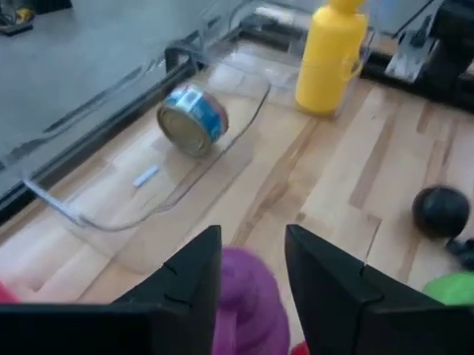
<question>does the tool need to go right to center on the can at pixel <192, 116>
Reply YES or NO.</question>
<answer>NO.</answer>
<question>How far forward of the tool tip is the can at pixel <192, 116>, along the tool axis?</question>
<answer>About 0.275 m.</answer>
